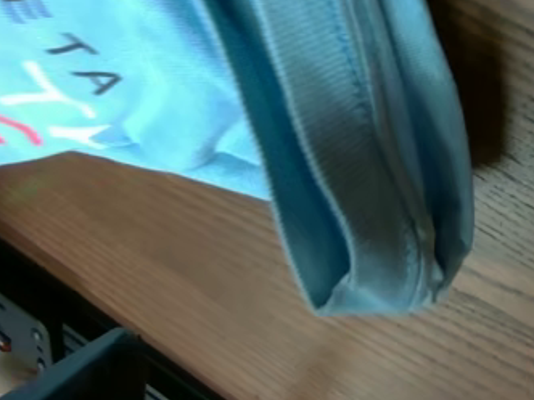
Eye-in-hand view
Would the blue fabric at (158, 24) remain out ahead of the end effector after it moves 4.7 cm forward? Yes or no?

yes

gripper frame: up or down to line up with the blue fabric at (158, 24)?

up

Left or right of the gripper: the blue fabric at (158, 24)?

left

